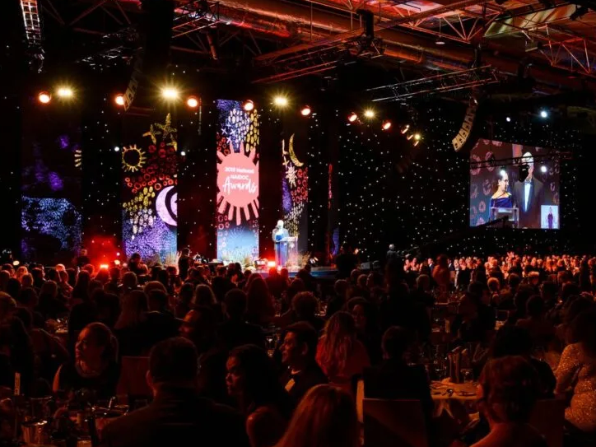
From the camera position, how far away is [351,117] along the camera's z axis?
18581mm

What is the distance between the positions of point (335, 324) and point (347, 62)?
10310 mm

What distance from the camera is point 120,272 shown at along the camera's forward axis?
37.8ft

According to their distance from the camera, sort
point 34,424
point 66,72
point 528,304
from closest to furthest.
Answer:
1. point 34,424
2. point 528,304
3. point 66,72

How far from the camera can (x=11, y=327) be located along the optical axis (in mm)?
4596

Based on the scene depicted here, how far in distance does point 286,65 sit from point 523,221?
11.5 meters

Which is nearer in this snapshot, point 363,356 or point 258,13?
point 363,356

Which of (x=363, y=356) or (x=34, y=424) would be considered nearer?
(x=34, y=424)

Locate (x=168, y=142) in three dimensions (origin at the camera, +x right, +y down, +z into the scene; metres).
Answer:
(-2.75, -1.71, 16.46)

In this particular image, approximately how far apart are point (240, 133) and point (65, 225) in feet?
15.8

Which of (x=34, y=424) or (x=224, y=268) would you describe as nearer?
(x=34, y=424)

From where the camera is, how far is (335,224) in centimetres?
1938

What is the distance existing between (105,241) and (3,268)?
544cm

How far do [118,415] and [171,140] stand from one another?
13.3 m

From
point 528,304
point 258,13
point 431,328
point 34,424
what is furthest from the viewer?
point 258,13

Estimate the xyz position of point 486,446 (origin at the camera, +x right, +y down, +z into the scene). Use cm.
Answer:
(62, 74, 262)

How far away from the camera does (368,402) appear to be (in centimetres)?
392

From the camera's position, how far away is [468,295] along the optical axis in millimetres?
7152

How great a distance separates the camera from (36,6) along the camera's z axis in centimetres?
905

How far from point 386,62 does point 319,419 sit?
15422 mm

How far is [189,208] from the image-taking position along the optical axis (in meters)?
16.7

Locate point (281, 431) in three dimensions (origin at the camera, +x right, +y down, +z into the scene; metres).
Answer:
(-0.06, 0.83, 3.14)

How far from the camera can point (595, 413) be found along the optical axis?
445 cm
